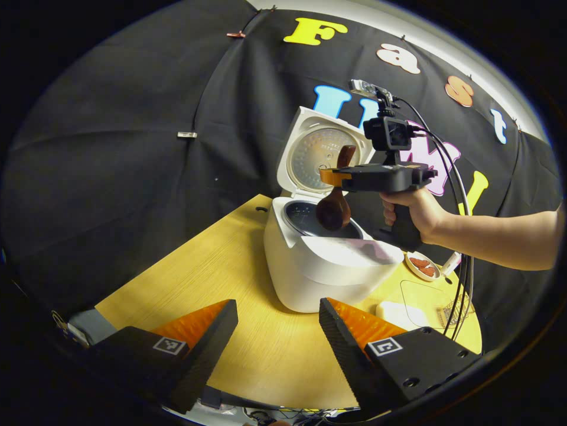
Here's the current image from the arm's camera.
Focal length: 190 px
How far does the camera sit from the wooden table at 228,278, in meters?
0.371 m.
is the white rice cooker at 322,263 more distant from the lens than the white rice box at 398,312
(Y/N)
N.
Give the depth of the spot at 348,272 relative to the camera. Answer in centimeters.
25.2 cm.
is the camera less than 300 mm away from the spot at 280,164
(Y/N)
N.
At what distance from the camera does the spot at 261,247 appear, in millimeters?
511 mm.
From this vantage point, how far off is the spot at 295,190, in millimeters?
505 mm.
